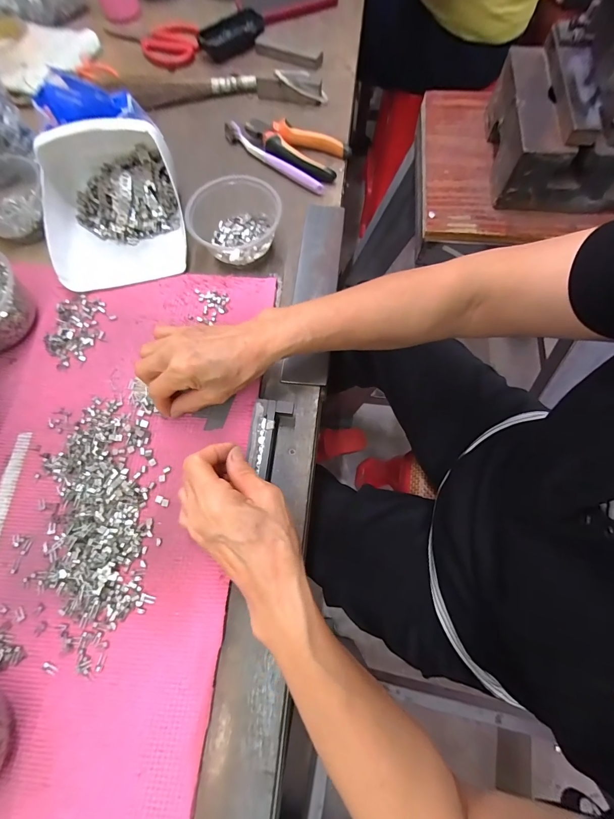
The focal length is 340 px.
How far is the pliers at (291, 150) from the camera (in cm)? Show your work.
Edges: (243, 127), (336, 173)
Real size parallel to the image plane ≈ 14.2 cm
Size in the image = √((336 − 243)² + (173 − 127)²) = 104 px
Depth = focal length × real size ÷ size in the image = 340 × 14.2 ÷ 104 = 46.4 cm
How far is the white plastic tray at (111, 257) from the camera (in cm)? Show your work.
Edges: (96, 118), (126, 286)
Real size parallel to the image plane ≈ 19.9 cm
Size in the image = √((126 − 96)² + (286 − 118)²) = 171 px
Depth = focal length × real size ÷ size in the image = 340 × 19.9 ÷ 171 = 39.6 cm
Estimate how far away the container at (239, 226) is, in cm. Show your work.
Edges: (184, 219), (280, 219)
Real size parallel to the image plane ≈ 11.4 cm
Size in the image = 280 − 184 = 96 px
Depth = focal length × real size ÷ size in the image = 340 × 11.4 ÷ 96 = 40.4 cm
